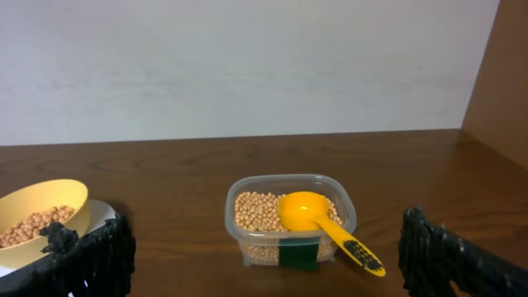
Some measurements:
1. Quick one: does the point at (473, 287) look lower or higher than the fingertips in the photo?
Lower
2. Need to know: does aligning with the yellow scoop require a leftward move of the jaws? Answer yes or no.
No
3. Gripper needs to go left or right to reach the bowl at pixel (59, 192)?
Left
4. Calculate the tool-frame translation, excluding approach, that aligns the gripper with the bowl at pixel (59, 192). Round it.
Left by 28 cm, then down by 14 cm
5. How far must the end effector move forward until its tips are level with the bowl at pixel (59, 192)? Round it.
23 cm
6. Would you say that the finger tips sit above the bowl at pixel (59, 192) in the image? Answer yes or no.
No
